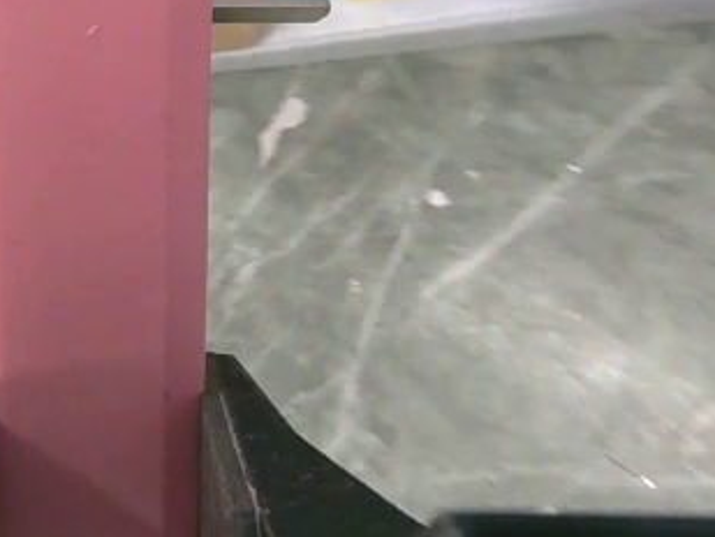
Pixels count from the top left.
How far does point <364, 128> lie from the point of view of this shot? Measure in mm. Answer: 369 mm.
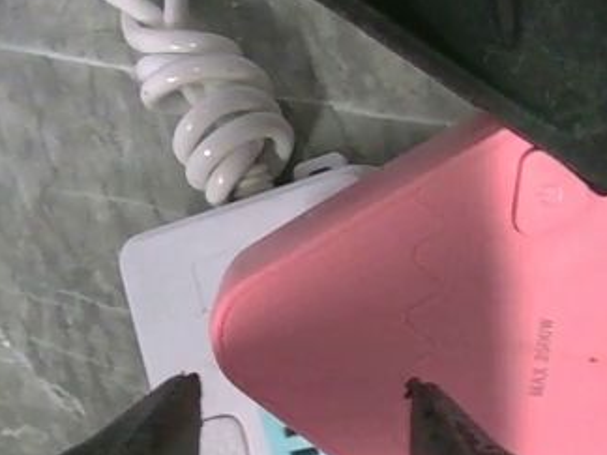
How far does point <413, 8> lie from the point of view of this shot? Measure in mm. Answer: 127 mm.
